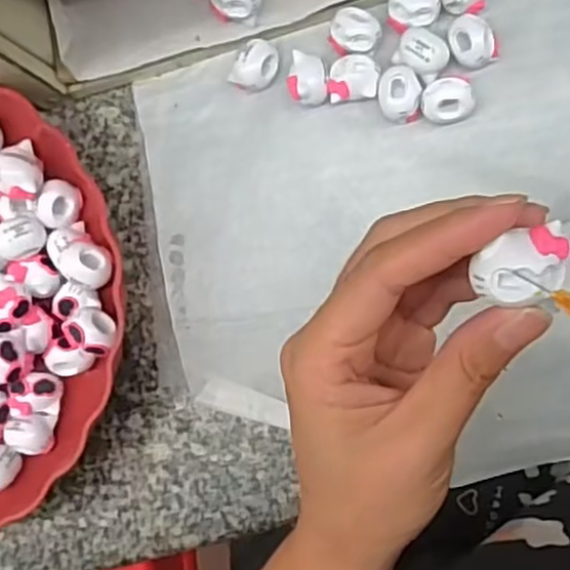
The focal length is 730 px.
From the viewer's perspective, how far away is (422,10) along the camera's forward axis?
1.150ft

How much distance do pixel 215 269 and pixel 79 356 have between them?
83 millimetres

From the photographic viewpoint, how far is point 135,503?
0.392 meters

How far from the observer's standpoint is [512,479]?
0.375m

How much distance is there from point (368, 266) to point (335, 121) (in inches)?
7.90

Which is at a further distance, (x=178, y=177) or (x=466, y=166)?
(x=178, y=177)

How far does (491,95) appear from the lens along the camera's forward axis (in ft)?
1.171

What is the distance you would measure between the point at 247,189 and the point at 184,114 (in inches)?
2.23

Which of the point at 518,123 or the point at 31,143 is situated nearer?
the point at 518,123

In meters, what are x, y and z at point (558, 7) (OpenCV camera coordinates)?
(0.135, -0.137, 0.350)

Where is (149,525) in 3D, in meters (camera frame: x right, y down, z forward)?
(-0.071, 0.127, 0.390)

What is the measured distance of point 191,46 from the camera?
14.95 inches

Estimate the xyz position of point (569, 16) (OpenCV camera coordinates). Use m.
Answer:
(0.140, -0.132, 0.349)

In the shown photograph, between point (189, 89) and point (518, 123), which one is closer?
point (518, 123)

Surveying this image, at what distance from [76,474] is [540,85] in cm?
31.6

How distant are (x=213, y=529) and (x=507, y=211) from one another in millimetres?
268

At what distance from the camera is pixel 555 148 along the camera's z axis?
1.142 ft

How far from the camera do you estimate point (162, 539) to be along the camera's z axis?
0.387 metres

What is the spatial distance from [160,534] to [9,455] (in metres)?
0.089

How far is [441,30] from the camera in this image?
359 millimetres

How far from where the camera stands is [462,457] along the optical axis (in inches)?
13.73
